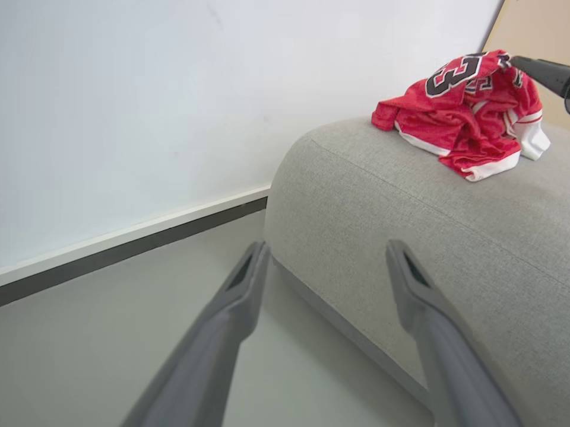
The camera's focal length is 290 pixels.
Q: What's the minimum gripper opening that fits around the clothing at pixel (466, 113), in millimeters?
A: About 177 millimeters.
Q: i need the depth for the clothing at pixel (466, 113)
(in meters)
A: The camera is 0.375 meters from the clothing at pixel (466, 113).
